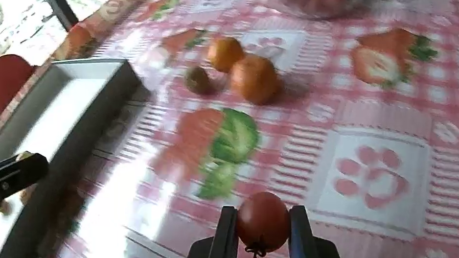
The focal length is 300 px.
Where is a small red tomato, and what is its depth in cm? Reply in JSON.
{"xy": [264, 221], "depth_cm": 10.4}
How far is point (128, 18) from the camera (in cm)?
47.7
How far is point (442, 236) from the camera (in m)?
0.14
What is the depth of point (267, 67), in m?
0.23
